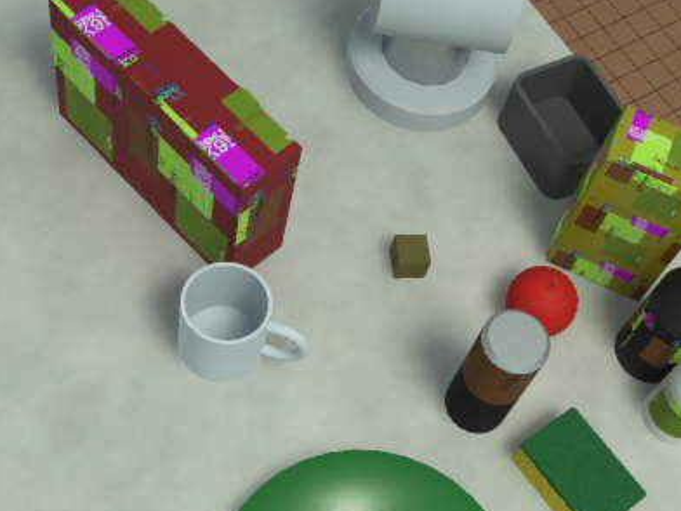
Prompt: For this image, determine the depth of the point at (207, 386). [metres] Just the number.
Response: 0.986

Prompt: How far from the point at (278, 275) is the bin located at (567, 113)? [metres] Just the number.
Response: 0.339

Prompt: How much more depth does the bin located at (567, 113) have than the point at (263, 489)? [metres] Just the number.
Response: 0.237

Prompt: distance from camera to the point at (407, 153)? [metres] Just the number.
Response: 1.125

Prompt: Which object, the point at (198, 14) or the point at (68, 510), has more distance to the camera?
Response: point at (198, 14)

